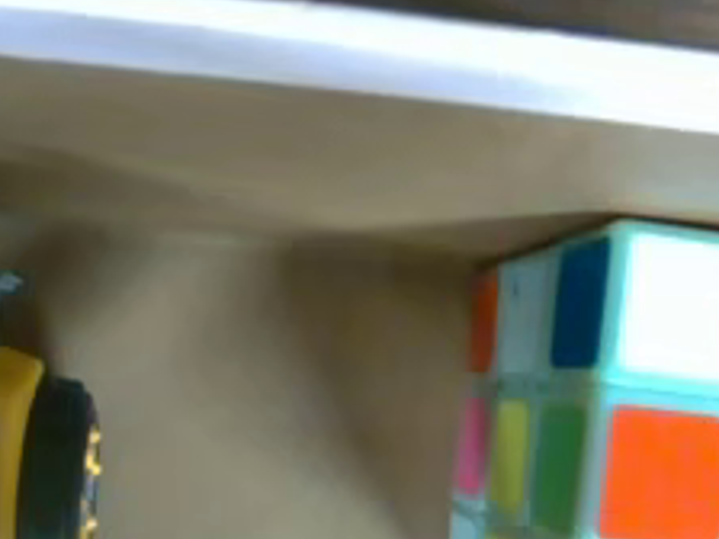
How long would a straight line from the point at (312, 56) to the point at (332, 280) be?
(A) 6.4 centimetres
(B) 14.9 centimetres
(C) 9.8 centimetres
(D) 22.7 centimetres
(C) 9.8 centimetres
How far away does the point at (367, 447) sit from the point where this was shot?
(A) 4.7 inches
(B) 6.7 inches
(B) 6.7 inches
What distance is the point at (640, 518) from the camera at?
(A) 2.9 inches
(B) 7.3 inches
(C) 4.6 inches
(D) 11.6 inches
(C) 4.6 inches
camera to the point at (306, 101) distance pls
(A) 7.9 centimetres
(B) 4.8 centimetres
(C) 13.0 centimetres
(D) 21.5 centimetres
(A) 7.9 centimetres
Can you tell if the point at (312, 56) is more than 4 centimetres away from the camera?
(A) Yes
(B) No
(A) Yes
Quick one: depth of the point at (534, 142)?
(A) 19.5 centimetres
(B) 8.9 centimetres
(B) 8.9 centimetres
